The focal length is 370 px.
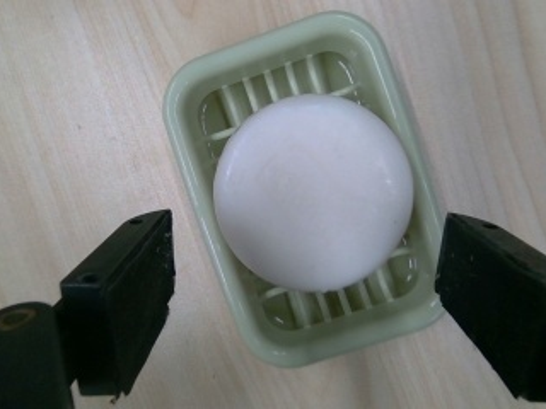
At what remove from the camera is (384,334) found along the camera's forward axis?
13.8cm

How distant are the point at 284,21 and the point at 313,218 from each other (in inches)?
3.87

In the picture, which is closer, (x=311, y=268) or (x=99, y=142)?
(x=311, y=268)

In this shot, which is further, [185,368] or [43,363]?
[185,368]

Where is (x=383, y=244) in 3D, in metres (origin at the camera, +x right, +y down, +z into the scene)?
(0.034, 0.012, 0.114)

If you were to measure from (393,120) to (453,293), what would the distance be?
66 mm

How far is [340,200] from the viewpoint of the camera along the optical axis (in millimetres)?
113

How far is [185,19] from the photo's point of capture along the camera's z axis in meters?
0.16

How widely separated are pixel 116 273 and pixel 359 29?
4.41 inches

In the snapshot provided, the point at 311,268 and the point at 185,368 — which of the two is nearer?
the point at 311,268

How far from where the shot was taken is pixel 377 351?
0.17 m

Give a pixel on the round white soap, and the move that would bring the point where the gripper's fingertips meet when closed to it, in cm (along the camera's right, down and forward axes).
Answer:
(314, 203), offset (0.5, -0.7, 0.1)

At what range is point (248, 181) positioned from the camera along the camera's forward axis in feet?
0.38

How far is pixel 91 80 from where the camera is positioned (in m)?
0.17

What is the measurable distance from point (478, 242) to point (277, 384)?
0.13 metres

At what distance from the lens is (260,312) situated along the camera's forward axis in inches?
5.78

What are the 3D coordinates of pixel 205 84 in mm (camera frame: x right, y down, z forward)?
(-25, -44, 134)

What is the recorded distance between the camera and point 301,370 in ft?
0.57
